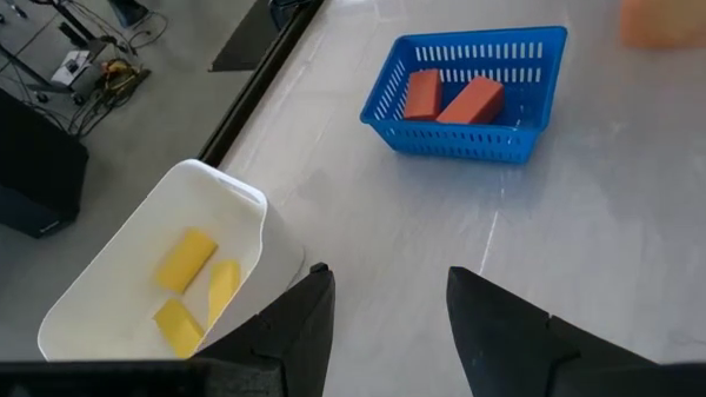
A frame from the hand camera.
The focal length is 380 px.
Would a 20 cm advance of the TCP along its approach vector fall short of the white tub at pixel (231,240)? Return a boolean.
True
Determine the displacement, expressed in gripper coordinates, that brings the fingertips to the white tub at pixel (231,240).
Left 14.1 cm / down 10.3 cm / forward 26.2 cm
